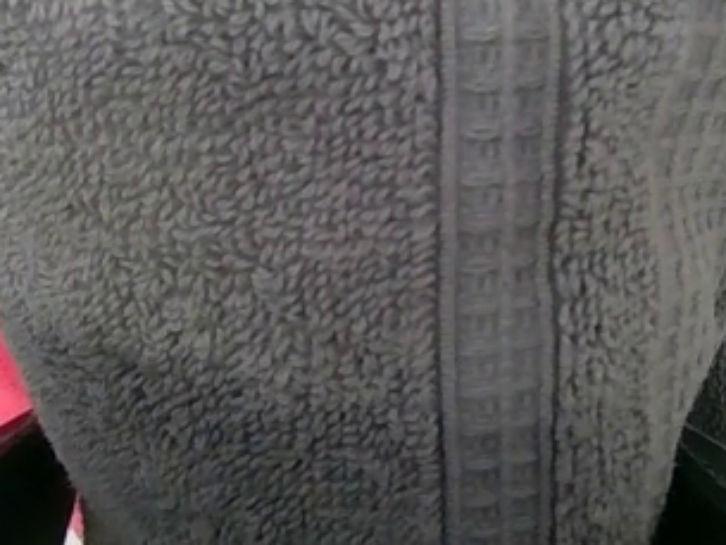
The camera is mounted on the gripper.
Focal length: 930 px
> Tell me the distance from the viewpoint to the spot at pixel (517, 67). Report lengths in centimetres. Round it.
7 centimetres.
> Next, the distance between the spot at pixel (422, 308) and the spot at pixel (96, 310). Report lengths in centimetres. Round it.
3 centimetres.
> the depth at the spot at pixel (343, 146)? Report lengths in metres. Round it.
0.08 metres.
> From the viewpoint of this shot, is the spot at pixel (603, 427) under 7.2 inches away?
Yes.
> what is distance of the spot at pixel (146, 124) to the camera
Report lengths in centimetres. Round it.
8 centimetres.
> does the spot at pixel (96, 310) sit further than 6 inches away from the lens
No.
